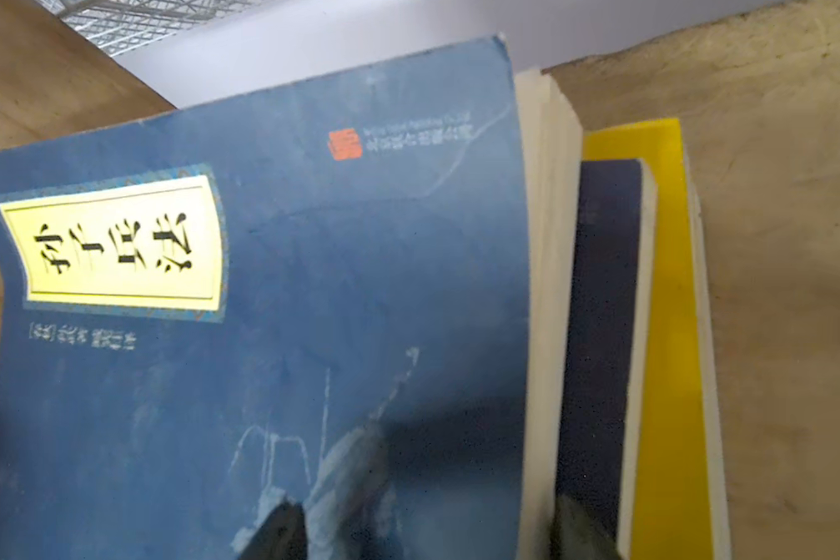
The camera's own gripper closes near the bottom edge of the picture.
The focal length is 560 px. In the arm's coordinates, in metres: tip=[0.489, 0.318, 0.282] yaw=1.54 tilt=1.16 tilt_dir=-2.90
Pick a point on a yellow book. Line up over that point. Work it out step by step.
Yellow book: pixel (680, 557)
Spot straight below the gripper: (419, 531)
Error right in the picture ≈ 0.036 m
Error up in the picture ≈ -0.005 m
Picture right, in the arm's axes = (cos(yaw), sin(yaw)) = (cos(1.54), sin(1.54)) = (0.031, 1.000)
Picture up, in the arm's axes = (-sin(yaw), cos(yaw)) = (-1.000, 0.031)
Move = error right × picture right + error up × picture up = 0.036 × (0.031, 1.000) + (-0.005) × (-1.000, 0.031) = (0.006, 0.036) m
Target = tip + move = (0.489, 0.318) + (0.006, 0.036) = (0.495, 0.354) m
Distance to move = √(0.006² + 0.036²) = 0.036 m
Already lined up (within 0.02 m)? 0.036 ≥ 0.02, so no
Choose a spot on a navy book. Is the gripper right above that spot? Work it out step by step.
Navy book: pixel (263, 259)
Spot straight below the gripper: (419, 531)
Error right in the picture ≈ -0.032 m
Error up in the picture ≈ 0.051 m
Picture right, in the arm's axes = (cos(yaw), sin(yaw)) = (cos(1.54), sin(1.54)) = (0.031, 1.000)
Picture up, in the arm's axes = (-sin(yaw), cos(yaw)) = (-1.000, 0.031)
Move = error right × picture right + error up × picture up = -0.032 × (0.031, 1.000) + 0.051 × (-1.000, 0.031) = (-0.052, -0.030) m
Target = tip + move = (0.489, 0.318) + (-0.052, -0.030) = (0.437, 0.288) m
Distance to move = √((-0.052)² + (-0.030)²) = 0.060 m
Lined up (within 0.02 m)? 0.060 ≥ 0.02, so no
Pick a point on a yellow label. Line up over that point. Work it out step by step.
Yellow label: pixel (118, 244)
Spot straight below the gripper: (419, 531)
Error right in the picture ≈ -0.083 m
Error up in the picture ≈ 0.068 m
Picture right, in the arm's axes = (cos(yaw), sin(yaw)) = (cos(1.54), sin(1.54)) = (0.031, 1.000)
Picture up, in the arm's axes = (-sin(yaw), cos(yaw)) = (-1.000, 0.031)
Move = error right × picture right + error up × picture up = -0.083 × (0.031, 1.000) + 0.068 × (-1.000, 0.031) = (-0.071, -0.081) m
Target = tip + move = (0.489, 0.318) + (-0.071, -0.081) = (0.418, 0.237) m
Distance to move = √((-0.071)² + (-0.081)²) = 0.108 m
Already lined up (within 0.02 m)? 0.108 ≥ 0.02, so no
